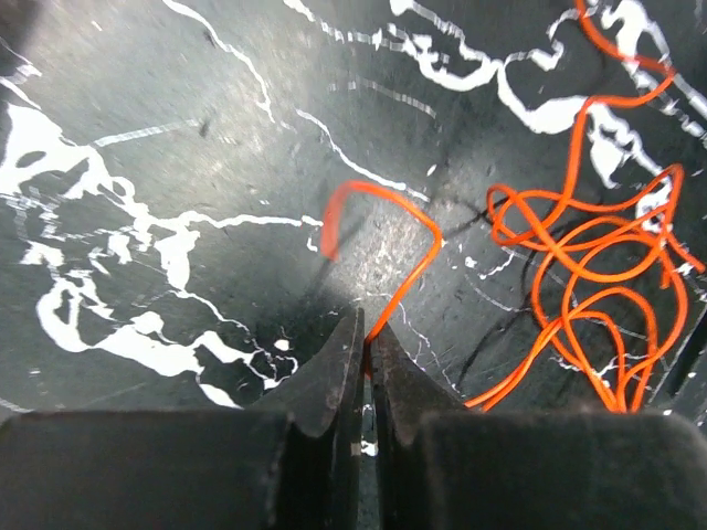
**Tell me how far into the scene point (45, 357) sits, measured from the camera. Roughly is fine.**
15 cm

**What distance is point (462, 114) from the camera at? Roughly is fine.**
17 cm

**Depth to point (573, 173), please. Roughly is fine.**
18 cm

**Which is nearer in depth, point (473, 236) or point (415, 369)?**
Point (415, 369)

**Find the depth of point (435, 284). Roughly is fine.**
17 cm

**Judging from the image, how far is point (415, 369) from point (162, 101)? Roughly is fine.**
11 cm

